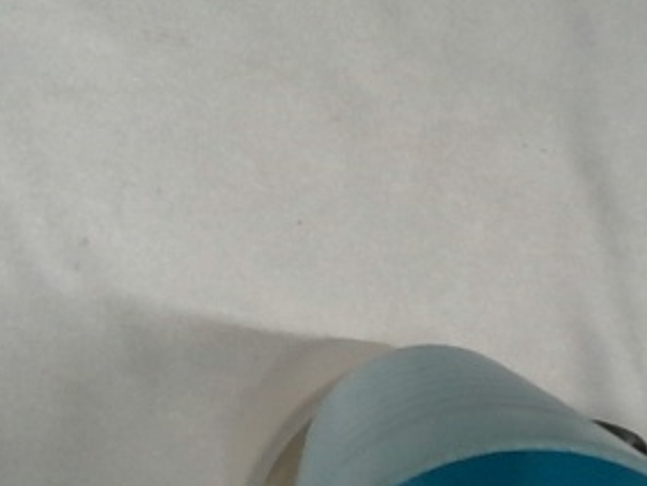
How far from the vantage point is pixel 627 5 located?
12.55 inches

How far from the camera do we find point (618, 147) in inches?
12.48

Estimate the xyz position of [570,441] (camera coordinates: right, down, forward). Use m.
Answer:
(0.038, 0.031, 0.136)

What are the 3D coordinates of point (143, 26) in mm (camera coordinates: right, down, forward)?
(-58, -70, 290)

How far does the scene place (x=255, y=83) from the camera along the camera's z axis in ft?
0.970

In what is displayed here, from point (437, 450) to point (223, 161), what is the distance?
18.0cm

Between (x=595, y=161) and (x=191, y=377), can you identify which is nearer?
(x=191, y=377)

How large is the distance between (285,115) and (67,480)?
13.8 cm

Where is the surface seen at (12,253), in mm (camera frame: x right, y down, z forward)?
(-98, 3, 282)

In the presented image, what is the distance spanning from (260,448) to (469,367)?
112 millimetres

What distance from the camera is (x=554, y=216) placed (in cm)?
31.2

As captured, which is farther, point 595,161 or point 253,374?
point 595,161

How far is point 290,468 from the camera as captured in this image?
0.295 metres

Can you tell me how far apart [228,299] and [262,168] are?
0.045m

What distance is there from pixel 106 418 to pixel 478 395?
0.157 m

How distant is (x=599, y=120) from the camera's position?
1.036 ft

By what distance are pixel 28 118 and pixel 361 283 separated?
0.392 ft

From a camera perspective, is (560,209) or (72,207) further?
(560,209)

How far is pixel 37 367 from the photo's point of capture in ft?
0.926

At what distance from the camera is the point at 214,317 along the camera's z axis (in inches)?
11.49

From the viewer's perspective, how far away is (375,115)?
302mm
